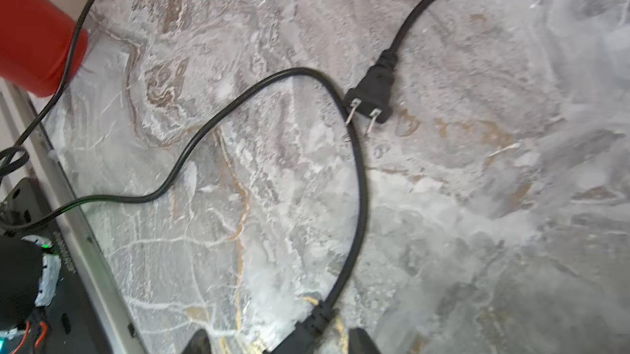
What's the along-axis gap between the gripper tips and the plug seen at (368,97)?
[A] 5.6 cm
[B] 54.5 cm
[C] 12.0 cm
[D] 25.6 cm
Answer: C
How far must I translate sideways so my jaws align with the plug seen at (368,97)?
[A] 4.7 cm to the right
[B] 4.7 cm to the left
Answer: A
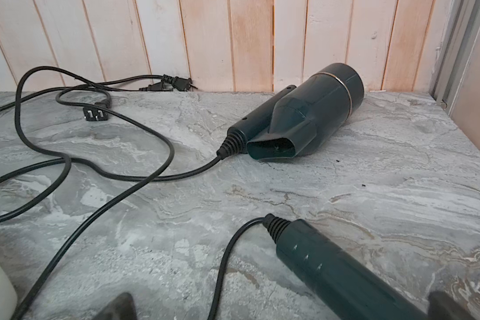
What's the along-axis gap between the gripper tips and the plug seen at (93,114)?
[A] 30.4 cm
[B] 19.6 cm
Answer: A
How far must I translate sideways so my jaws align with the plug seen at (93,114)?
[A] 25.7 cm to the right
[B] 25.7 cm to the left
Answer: B
